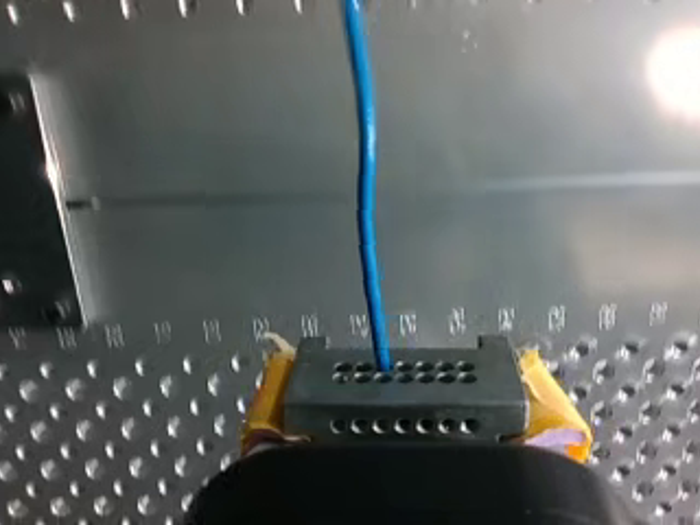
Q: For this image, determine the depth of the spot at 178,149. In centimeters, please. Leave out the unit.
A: 25.0
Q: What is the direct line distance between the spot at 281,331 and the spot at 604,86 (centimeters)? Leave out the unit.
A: 15.4
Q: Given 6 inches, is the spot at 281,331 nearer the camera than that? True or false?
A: false
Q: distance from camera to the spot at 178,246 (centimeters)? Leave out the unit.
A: 26.2
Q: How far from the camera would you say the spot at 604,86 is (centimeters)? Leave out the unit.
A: 23.1
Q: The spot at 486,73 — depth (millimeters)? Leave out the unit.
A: 233
